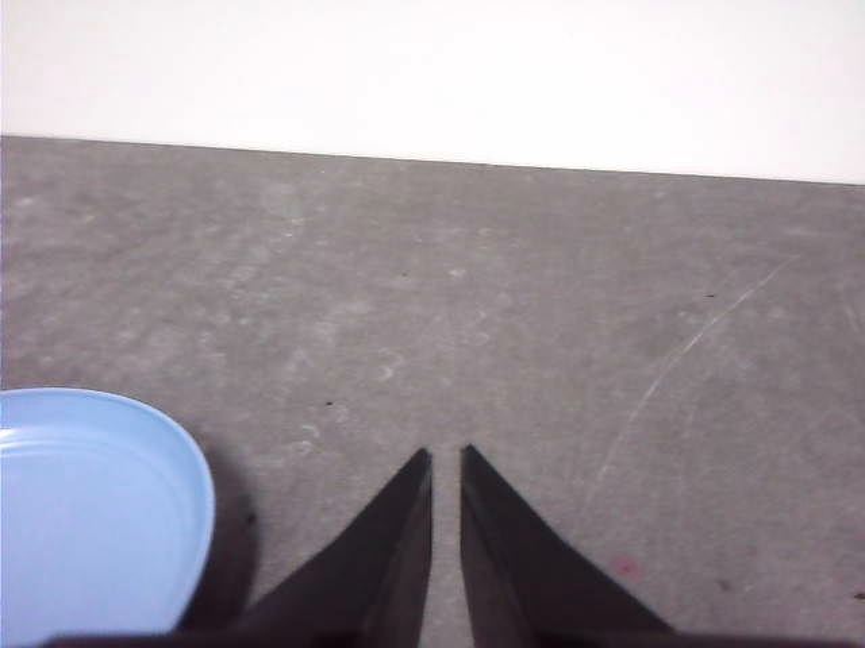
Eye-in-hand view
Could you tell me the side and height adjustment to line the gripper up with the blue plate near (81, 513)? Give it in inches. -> 6.2 in to the left, 4.0 in down
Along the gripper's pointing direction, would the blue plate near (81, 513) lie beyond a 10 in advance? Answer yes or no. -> no
